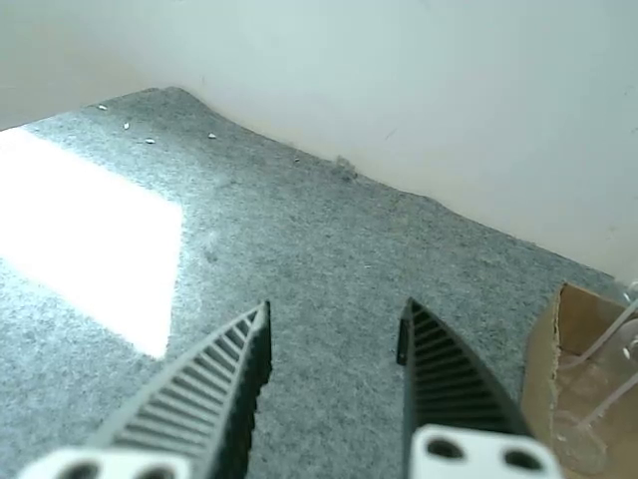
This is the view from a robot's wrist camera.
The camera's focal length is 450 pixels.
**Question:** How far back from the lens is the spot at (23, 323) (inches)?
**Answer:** 10.9 inches

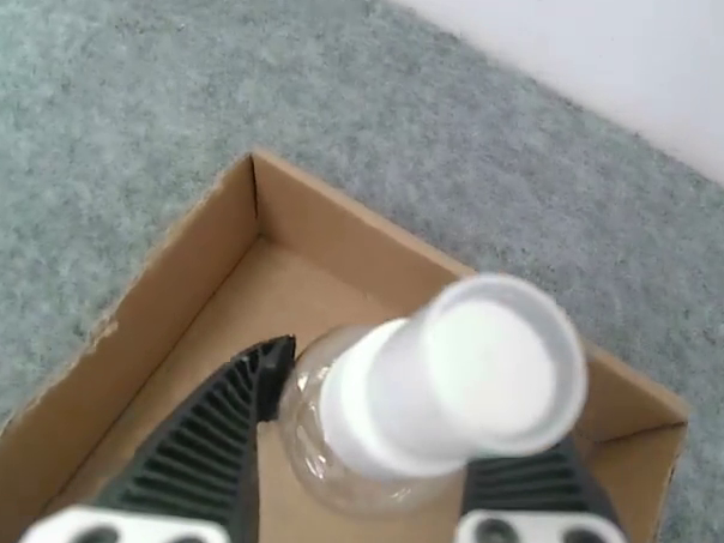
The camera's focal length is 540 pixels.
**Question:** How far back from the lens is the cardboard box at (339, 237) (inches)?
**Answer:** 7.9 inches

